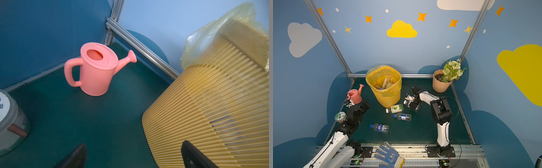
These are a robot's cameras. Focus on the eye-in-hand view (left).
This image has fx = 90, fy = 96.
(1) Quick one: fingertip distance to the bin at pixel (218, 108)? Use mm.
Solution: approx. 142mm
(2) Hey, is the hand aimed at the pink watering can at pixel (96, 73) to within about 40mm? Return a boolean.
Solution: false
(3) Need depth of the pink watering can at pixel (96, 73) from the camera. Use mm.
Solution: approx. 235mm
